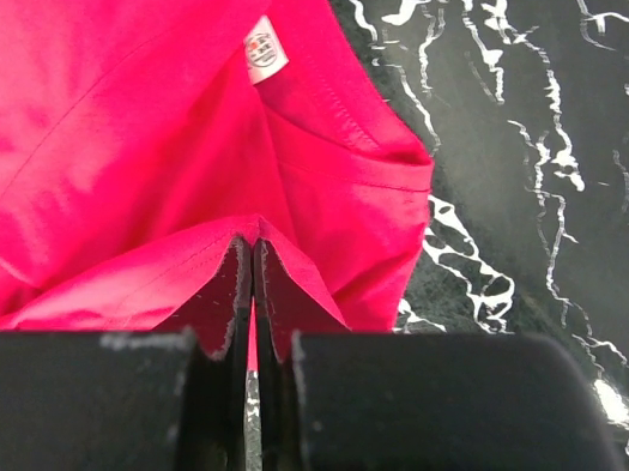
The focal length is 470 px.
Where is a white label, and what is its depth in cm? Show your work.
Location: (265, 52)
Opposite edges: (251, 31), (271, 74)
Apparent size = √((271 - 251)² + (74 - 31)²) = 47 px
Physical size ≈ 2.2 cm
Distance from the camera = focal length · physical size / apparent size = 470 · 2.2 / 47 = 22.0 cm
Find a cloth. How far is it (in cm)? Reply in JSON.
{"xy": [78, 144], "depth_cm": 23.3}
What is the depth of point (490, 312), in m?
0.279
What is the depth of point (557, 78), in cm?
23.2
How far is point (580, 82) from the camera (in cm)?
23.3
